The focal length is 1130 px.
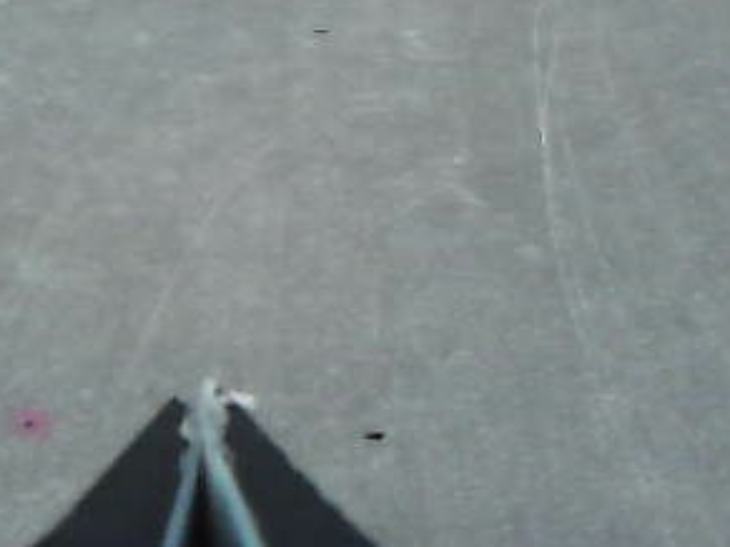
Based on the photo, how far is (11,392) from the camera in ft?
0.969

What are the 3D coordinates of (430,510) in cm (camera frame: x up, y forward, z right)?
(-5.7, 28.1, 1.5)

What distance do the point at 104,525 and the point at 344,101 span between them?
0.358 metres

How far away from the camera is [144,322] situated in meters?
0.324

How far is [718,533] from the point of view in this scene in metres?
0.287

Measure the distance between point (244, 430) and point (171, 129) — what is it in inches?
12.09

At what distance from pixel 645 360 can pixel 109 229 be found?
0.166 m

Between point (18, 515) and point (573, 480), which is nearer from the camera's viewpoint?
point (18, 515)

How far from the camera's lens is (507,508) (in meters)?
0.284

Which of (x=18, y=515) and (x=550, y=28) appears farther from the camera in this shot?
(x=550, y=28)

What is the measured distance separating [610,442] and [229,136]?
180mm

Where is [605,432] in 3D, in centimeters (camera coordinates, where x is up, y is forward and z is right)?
(-4.1, 30.9, 6.2)

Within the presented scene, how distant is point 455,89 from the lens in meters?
0.456

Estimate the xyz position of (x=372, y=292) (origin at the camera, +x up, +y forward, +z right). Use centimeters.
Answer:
(-0.6, 34.6, 0.2)

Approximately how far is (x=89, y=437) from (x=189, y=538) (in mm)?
188

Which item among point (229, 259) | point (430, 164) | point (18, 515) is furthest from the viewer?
point (430, 164)

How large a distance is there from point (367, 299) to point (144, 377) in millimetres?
74

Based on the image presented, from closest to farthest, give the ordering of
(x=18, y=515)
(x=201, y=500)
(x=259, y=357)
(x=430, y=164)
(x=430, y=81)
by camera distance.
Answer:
(x=201, y=500) < (x=18, y=515) < (x=259, y=357) < (x=430, y=164) < (x=430, y=81)

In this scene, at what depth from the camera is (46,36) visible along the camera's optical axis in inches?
18.29

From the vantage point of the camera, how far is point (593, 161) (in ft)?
1.376

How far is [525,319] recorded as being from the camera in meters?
0.343

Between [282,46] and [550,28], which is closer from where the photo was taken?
[282,46]

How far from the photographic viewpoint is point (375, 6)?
515 millimetres
